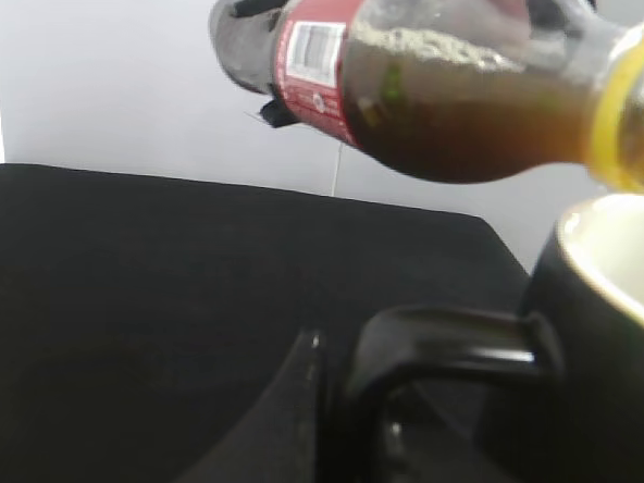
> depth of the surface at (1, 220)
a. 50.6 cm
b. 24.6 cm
a
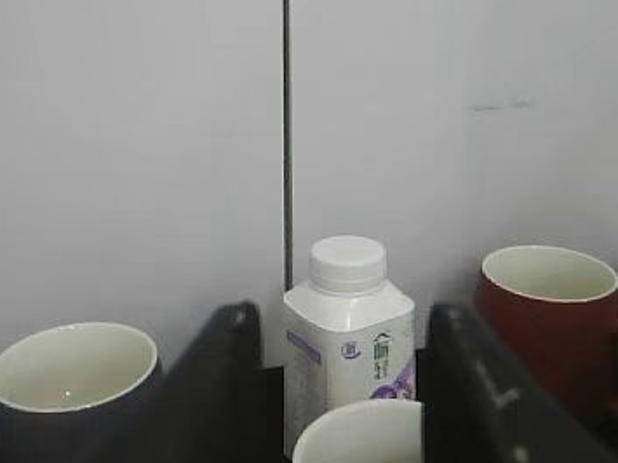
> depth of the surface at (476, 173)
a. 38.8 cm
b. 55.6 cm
b
